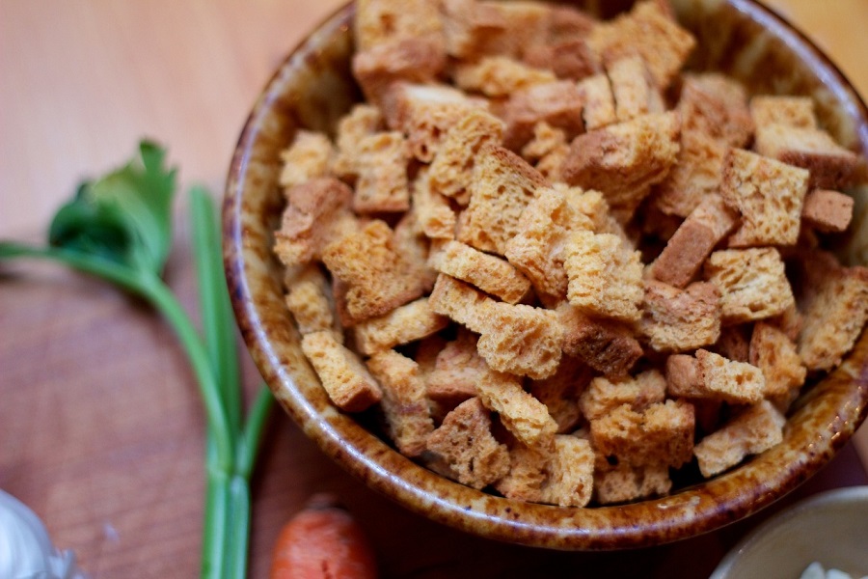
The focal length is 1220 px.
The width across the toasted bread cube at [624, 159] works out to 1.7 centimeters.
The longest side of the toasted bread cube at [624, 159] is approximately 2.5 centimeters.
